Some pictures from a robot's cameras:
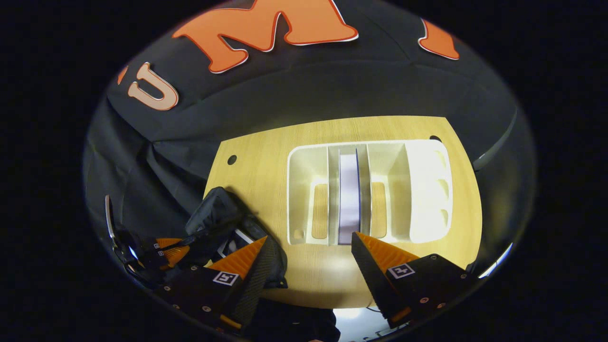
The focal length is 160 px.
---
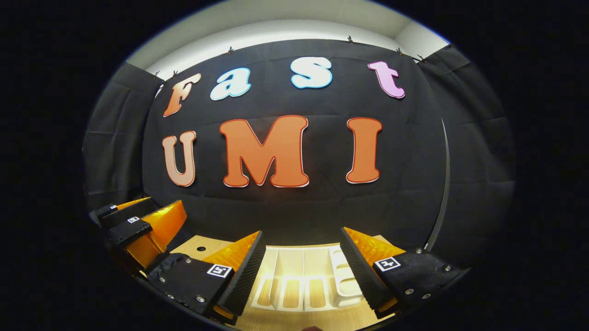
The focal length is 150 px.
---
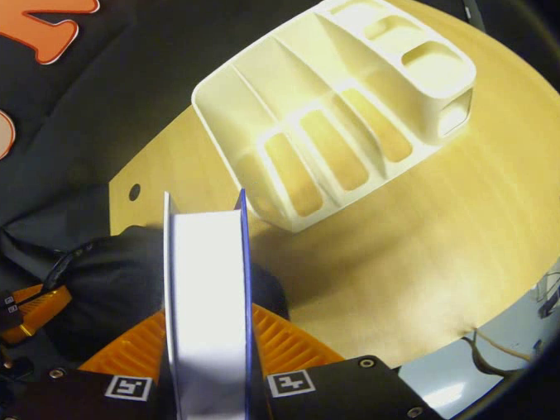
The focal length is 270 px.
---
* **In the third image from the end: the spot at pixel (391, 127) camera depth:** 490 mm
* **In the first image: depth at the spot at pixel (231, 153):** 662 mm
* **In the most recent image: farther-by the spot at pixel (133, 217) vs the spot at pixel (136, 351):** 544 mm
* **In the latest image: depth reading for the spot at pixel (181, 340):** 98 mm
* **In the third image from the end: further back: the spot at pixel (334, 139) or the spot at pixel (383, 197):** the spot at pixel (334, 139)
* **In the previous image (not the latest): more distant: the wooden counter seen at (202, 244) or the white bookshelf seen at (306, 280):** the wooden counter
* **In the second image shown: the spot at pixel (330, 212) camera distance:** 594 mm
